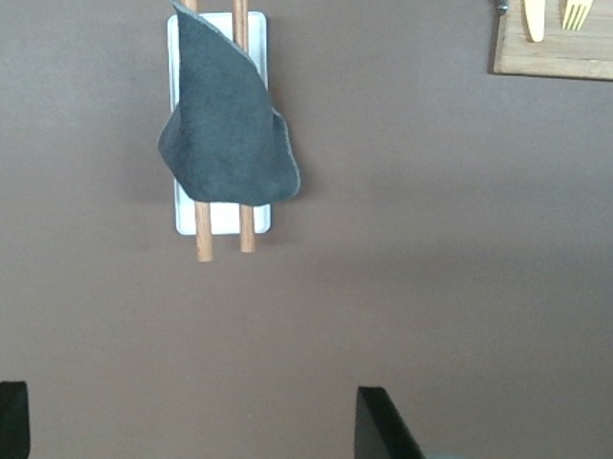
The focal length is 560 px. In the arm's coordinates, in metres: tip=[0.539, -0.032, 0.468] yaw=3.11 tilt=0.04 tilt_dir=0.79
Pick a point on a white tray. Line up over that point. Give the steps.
White tray: pixel (227, 222)
Where the gripper would land: (232, 216)
Offset right in the picture ≈ -0.006 m
Offset up in the picture ≈ -0.006 m
Picture right, in the arm's axes = (cos(yaw), sin(yaw)) = (cos(3.11), sin(3.11)) = (-1.000, 0.032)
Picture up, in the arm's axes = (-sin(yaw), cos(yaw)) = (-0.032, -1.000)
Move = offset right * picture right + offset up * picture up = -0.006 * (-1.000, 0.032) + (-0.006) * (-0.032, -1.000) = (0.006, 0.006) m
Target = tip + move = (0.539, -0.032) + (0.006, 0.006) = (0.545, -0.026) m
Distance to move = sqrt(0.006^2 + 0.006^2) = 0.008 m
Lined up already (within 0.02 m)? 0.008 < 0.02, so yes
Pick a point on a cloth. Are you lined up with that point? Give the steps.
Cloth: pixel (222, 143)
Where the gripper would land: (232, 216)
Offset right in the picture ≈ -0.005 m
Offset up in the picture ≈ 0.080 m
Picture right, in the arm's axes = (cos(yaw), sin(yaw)) = (cos(3.11), sin(3.11)) = (-1.000, 0.032)
Picture up, in the arm's axes = (-sin(yaw), cos(yaw)) = (-0.032, -1.000)
Move = offset right * picture right + offset up * picture up = -0.005 * (-1.000, 0.032) + 0.080 * (-0.032, -1.000) = (0.002, -0.080) m
Target = tip + move = (0.539, -0.032) + (0.002, -0.080) = (0.541, -0.112) m
Distance to move = sqrt(0.002^2 + (-0.080)^2) = 0.080 m
Lined up (within 0.02 m)? 0.080 >= 0.02, so no
